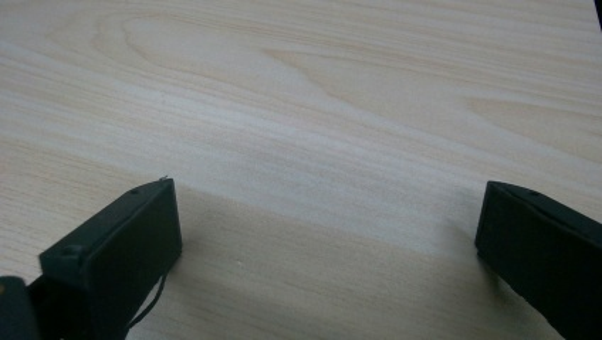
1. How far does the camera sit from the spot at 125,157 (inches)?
I'd say 4.4 in.
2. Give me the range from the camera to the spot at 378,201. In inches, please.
About 4.1 in from the camera.
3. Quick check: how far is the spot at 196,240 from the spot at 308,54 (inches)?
I get 3.6 in.
